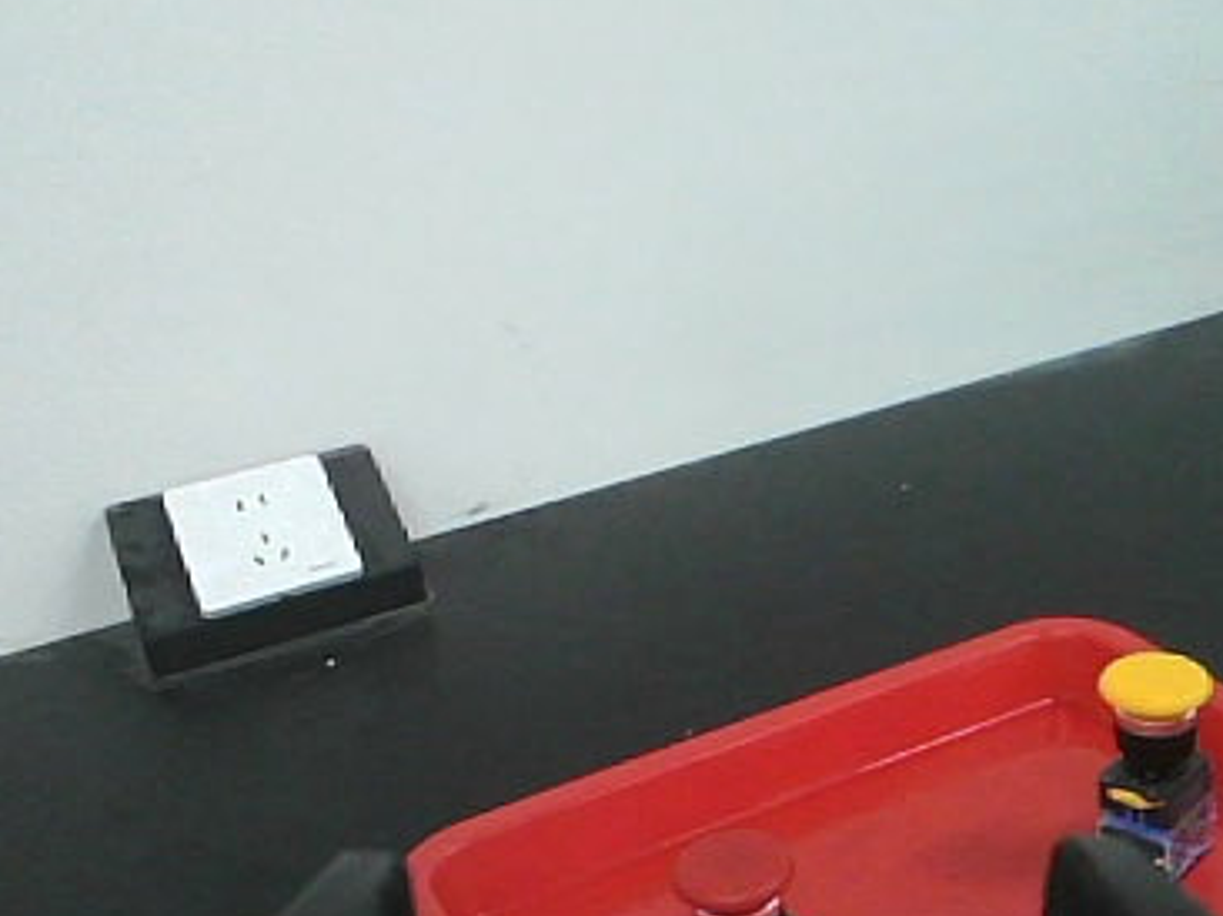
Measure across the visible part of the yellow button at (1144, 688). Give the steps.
Real span ≈ 3.9 cm
Opposite edges: (1101, 688), (1214, 688)
Span in the image = 1214 - 1101 = 113 px
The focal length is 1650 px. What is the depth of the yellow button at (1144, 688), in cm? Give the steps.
Distance from the camera = focal length * real span / span in the image = 1650 * 3.9 / 113 = 56.9 cm
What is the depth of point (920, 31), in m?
1.020
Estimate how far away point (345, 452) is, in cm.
94.3
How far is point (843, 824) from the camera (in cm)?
66.0
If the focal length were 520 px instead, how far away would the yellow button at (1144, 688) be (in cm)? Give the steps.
Distance from the camera = focal length * real span / span in the image = 520 * 3.9 / 113 = 17.9 cm
